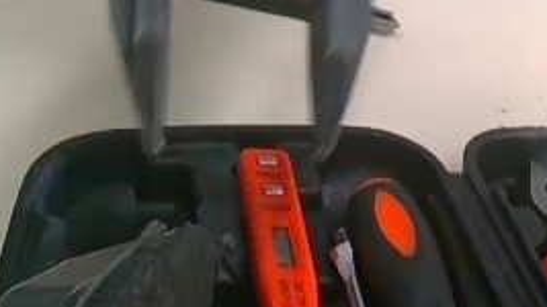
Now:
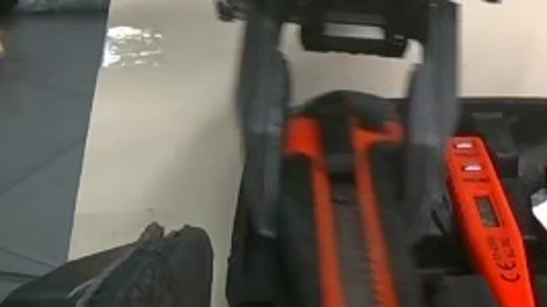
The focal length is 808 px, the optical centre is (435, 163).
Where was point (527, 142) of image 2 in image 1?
[335, 170]
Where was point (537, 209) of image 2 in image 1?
[335, 250]
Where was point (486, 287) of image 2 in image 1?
out of view
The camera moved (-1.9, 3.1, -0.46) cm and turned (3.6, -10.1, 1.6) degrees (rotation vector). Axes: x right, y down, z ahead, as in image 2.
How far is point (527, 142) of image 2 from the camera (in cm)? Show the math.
Same point in image 1: (335, 170)
Lens distortion: small
With the camera's turn undone = (335, 170) rotated by (-3.6, 10.1, -1.6) degrees = (479, 222)
Parallax in y = 222 - 142 = 80 px
Pixels from centre = 222 - 163 = 59 px
Depth = (focal length * move down - pixels from centre * move ahead) / parallax = (808 * 3.1 - 59 * (-0.46)) / 80 = (2504.8 - (-27.14)) / 80 = 2531.94 / 80 = 31.6 cm
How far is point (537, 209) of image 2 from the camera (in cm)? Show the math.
Same point in image 1: (335, 250)
Lens distortion: small
With the camera's turn undone = (335, 250) rotated by (-3.6, 10.1, -1.6) degrees = (481, 302)
Parallax in y = 302 - 209 = 93 px
Pixels from centre = 302 - 163 = 139 px
Depth = (focal length * move down - pixels from centre * move ahead) / parallax = (808 * 3.1 - 139 * (-0.46)) / 93 = (2504.8 - (-63.94)) / 93 = 2568.74 / 93 = 27.6 cm
